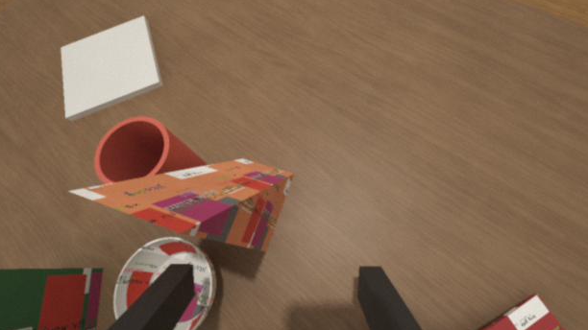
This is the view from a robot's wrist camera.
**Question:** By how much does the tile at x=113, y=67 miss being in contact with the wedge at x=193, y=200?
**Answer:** 13.0 centimetres

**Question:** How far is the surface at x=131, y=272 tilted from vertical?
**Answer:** 13°

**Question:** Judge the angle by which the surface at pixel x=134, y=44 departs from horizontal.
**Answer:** 0°

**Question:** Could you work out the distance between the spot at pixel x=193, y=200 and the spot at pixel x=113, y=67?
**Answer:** 26.5 centimetres

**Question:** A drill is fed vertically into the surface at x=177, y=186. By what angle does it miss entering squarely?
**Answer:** 61°

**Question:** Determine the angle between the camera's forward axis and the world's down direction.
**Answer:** 23°

